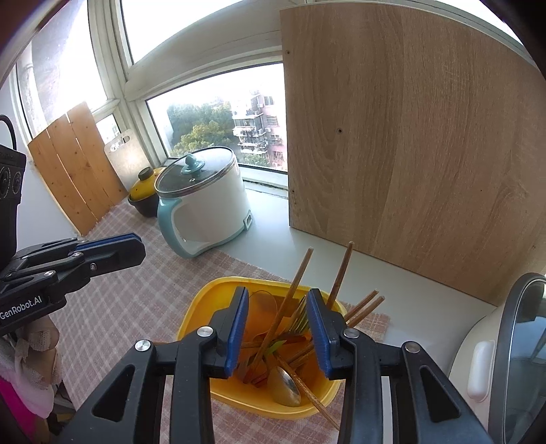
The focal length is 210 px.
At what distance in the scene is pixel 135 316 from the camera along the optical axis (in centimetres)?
32.9

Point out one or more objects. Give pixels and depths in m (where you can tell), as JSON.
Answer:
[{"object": "pink checked cloth", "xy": [137, 290], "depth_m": 0.371}, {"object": "large pale wood-grain board", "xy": [427, 154], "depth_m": 0.204}, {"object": "glass lid", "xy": [213, 164]}, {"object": "counter", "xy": [273, 239], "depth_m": 0.418}, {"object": "yellow lid", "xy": [145, 191], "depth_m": 0.481}]

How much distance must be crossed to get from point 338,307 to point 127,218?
679 millimetres

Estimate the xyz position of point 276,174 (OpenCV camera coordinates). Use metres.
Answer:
(0.004, -0.167, 0.541)

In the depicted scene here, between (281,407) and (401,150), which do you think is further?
(401,150)

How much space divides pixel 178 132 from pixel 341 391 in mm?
842

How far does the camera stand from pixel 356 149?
264mm

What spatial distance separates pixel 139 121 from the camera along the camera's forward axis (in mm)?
599

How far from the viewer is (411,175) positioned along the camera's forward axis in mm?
235

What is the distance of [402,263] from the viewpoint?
32.3 centimetres

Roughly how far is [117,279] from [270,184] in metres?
0.461

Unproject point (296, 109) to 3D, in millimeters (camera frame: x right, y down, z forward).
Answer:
(33, -193, 275)

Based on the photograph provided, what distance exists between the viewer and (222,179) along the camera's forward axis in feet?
1.119

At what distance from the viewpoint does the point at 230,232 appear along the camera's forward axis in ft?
1.338

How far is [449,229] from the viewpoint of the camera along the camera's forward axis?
234 millimetres

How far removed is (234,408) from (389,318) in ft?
0.863

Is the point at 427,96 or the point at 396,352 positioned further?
the point at 427,96

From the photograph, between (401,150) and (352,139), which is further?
(352,139)
